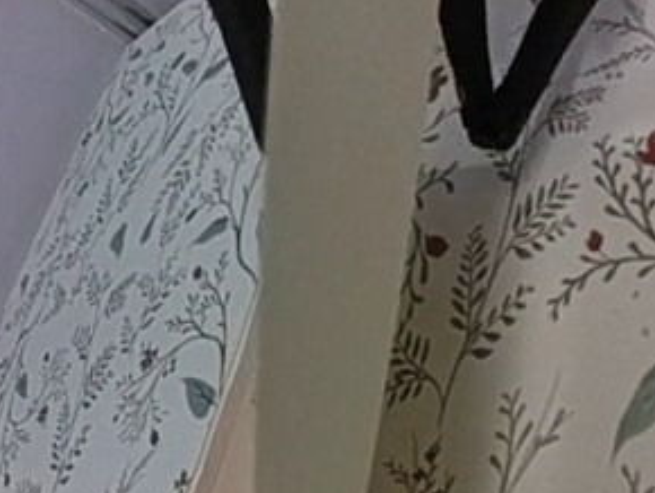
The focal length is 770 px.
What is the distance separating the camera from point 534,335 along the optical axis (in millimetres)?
201

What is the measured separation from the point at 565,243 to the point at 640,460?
69 mm

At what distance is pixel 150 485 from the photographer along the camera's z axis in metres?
0.30

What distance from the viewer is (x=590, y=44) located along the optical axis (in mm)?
240

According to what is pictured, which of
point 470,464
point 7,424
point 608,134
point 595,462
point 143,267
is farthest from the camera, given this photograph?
point 7,424

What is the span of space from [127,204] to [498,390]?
1.138 ft

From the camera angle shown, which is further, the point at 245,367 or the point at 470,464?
the point at 245,367

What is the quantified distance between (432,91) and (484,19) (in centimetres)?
6.8

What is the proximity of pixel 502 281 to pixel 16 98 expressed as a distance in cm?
59.6

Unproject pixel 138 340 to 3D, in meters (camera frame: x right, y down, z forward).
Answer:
(-0.094, 0.047, 0.376)

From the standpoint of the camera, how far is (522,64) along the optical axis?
0.21 metres

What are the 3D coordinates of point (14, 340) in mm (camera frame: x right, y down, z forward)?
(-229, 68, 531)

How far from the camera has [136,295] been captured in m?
0.41

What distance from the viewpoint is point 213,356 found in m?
0.32

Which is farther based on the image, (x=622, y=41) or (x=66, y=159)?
(x=66, y=159)

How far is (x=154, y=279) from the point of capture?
399mm

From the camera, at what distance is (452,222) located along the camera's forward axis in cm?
24.9

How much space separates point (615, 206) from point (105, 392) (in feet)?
0.90

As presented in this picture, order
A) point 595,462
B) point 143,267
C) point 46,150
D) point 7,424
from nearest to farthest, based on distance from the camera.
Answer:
1. point 595,462
2. point 143,267
3. point 7,424
4. point 46,150

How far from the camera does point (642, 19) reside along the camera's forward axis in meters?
0.23

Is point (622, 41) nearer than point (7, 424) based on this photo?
Yes

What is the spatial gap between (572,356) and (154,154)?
36.5 centimetres

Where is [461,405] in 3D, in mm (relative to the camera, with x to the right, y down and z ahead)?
(37, 43, 207)
